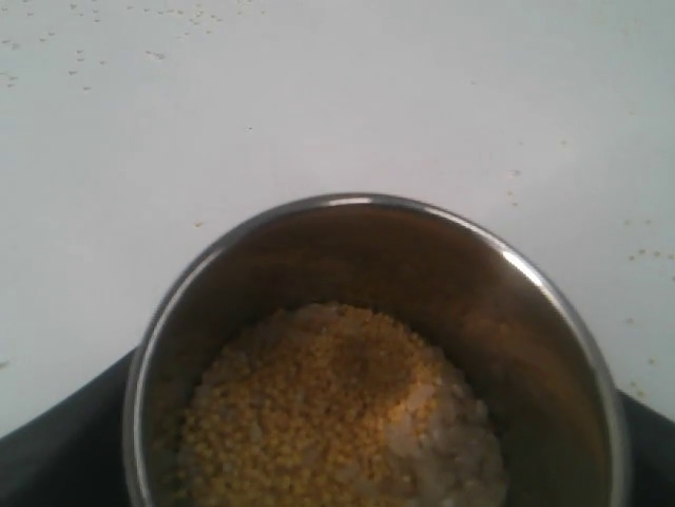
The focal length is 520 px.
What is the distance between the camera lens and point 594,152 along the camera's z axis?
22.1 centimetres

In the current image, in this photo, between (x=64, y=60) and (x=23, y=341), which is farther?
(x=64, y=60)

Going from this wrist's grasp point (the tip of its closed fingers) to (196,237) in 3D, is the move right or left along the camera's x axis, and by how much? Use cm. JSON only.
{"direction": "left", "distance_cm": 4.8}

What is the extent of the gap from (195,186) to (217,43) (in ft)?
0.277

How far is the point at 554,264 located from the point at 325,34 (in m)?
0.150

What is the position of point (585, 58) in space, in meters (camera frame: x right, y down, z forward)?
(0.126, -0.086, 0.263)

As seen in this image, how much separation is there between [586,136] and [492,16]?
0.302 ft

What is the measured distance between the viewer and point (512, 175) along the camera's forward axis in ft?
0.681

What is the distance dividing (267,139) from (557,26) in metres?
0.177

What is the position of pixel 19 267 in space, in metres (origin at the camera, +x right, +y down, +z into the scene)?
(-0.097, 0.011, 0.161)

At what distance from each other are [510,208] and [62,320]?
0.156 metres

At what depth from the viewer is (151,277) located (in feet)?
0.538

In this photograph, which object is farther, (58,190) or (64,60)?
(64,60)

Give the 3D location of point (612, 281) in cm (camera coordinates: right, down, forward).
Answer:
(9.5, 1.8, 18.0)

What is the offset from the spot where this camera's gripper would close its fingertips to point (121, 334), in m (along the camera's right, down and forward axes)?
(-0.064, -0.002, 0.032)

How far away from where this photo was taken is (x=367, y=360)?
9.9 centimetres

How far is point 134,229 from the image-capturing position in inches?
6.85

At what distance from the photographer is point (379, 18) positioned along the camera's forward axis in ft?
0.866

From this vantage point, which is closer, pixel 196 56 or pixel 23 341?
pixel 23 341

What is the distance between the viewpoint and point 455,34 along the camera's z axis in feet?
0.865

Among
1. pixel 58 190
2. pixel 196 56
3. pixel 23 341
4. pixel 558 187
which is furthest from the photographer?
pixel 196 56

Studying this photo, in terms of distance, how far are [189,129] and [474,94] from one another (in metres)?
0.126

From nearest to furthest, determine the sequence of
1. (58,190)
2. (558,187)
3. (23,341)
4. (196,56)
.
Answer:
1. (23,341)
2. (58,190)
3. (558,187)
4. (196,56)

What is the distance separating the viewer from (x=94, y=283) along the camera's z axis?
16.0 cm

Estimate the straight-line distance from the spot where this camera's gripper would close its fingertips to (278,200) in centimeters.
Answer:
8.3

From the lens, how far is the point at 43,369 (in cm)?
14.3
